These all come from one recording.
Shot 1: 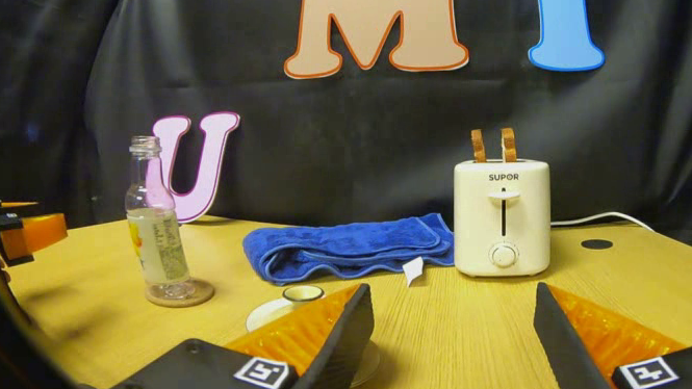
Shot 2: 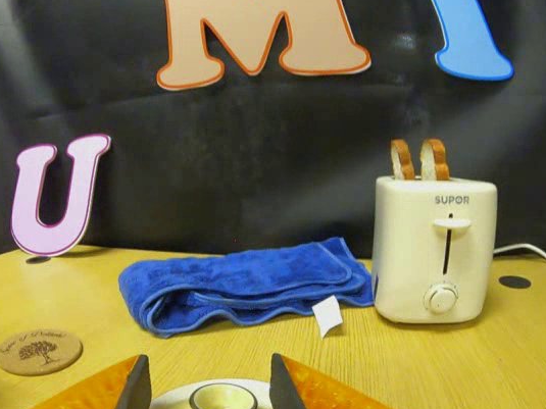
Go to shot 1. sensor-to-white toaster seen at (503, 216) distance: 423 mm
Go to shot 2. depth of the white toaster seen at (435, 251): 342 mm
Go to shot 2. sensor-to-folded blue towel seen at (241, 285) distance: 449 mm
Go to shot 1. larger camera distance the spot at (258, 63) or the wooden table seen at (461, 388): the spot at (258, 63)
